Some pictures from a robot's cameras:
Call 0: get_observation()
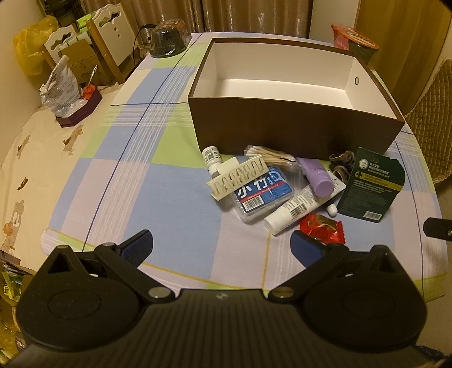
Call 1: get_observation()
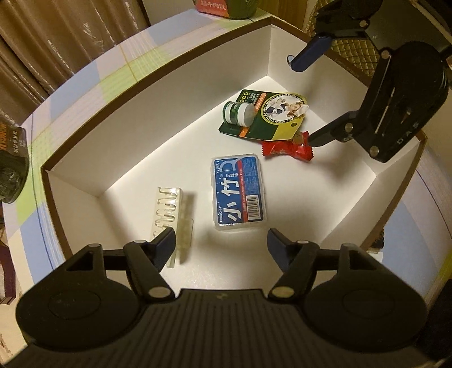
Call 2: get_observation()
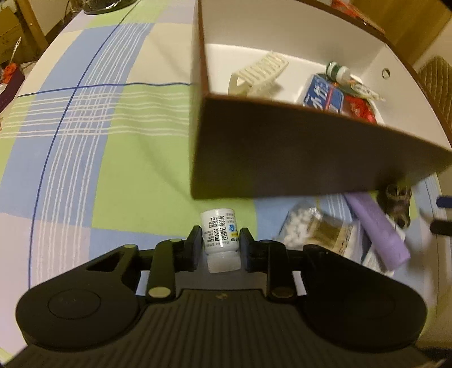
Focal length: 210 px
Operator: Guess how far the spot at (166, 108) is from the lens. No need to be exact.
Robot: 0.21 meters
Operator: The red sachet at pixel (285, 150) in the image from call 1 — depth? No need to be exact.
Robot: 0.25 meters
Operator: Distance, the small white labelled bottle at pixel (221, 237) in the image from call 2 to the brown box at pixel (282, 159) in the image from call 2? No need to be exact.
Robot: 0.06 meters
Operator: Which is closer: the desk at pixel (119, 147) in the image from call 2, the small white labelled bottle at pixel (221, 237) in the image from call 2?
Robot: the small white labelled bottle
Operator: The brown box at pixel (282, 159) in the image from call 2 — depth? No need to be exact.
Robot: 0.12 meters
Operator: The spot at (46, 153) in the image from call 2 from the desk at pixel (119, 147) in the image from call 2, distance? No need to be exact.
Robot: 0.09 meters
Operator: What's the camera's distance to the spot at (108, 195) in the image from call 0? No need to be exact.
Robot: 0.34 meters
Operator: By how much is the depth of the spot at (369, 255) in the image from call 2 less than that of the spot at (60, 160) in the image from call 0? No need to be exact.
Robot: 0.61 meters
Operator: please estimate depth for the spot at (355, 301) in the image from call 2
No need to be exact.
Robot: 0.05 meters
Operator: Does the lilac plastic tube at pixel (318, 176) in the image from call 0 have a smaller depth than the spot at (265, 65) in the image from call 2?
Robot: no
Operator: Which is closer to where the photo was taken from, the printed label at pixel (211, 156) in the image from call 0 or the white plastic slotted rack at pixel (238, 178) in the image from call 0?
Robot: the white plastic slotted rack
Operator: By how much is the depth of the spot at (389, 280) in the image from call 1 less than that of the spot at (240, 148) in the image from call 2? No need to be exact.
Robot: 0.05 meters
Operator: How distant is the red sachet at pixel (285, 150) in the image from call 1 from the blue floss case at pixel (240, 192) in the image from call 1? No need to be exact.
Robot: 0.08 meters
